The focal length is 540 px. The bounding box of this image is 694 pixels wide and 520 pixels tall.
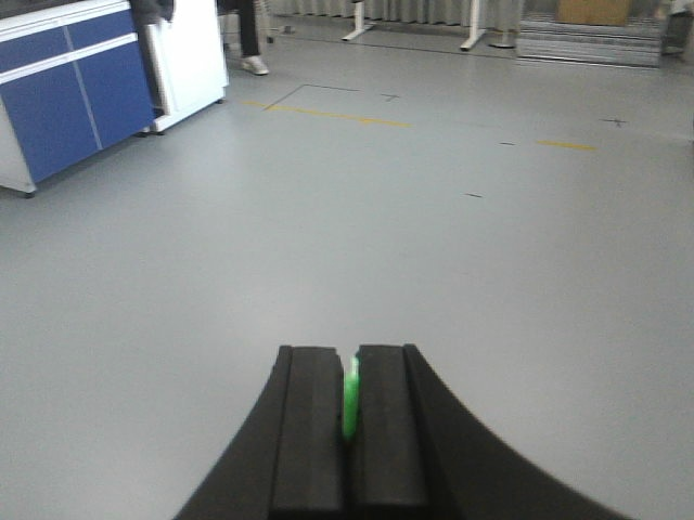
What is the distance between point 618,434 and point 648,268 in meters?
0.768

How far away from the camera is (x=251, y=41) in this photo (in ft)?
12.418

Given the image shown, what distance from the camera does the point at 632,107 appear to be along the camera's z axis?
122.49 inches

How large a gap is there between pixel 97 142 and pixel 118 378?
1.494 m

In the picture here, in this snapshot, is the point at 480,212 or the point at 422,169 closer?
the point at 480,212

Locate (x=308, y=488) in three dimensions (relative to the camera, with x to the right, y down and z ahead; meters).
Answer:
(-0.006, 0.037, 0.080)

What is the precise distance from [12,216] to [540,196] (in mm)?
2174

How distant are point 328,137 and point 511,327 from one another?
160.7 cm

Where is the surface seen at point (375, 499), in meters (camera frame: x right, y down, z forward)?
(0.004, 0.040, 0.084)

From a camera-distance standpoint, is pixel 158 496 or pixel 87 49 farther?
pixel 87 49

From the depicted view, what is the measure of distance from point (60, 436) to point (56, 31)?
1703 millimetres

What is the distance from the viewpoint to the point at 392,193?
229.7 centimetres

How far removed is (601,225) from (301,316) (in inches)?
48.08

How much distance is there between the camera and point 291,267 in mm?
1851

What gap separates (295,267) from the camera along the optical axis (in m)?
1.850

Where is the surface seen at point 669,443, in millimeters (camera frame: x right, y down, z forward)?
(740, 463, 1242)

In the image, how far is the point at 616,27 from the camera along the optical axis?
3.914m

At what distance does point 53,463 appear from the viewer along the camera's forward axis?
3.954ft

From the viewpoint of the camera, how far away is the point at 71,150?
2.399m

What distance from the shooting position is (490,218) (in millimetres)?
2113

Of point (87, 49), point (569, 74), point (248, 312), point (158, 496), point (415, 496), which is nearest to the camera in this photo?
point (415, 496)

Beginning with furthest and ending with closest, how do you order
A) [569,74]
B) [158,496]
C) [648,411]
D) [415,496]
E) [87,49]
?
1. [569,74]
2. [87,49]
3. [648,411]
4. [158,496]
5. [415,496]

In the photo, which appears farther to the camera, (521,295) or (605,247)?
(605,247)
